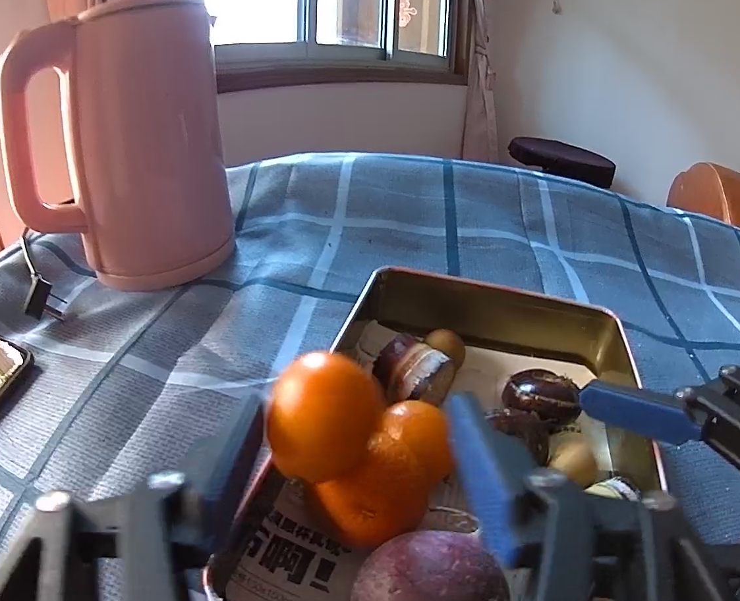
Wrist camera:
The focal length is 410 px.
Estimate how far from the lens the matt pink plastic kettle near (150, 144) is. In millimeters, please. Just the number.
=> 247
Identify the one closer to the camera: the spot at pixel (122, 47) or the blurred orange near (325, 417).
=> blurred orange near (325, 417)
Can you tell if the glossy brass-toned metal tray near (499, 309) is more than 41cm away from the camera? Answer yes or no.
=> no
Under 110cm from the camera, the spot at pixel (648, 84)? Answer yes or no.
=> no
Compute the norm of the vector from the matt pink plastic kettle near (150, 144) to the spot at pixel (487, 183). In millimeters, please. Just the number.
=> 315
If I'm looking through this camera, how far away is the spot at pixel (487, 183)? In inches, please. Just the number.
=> 15
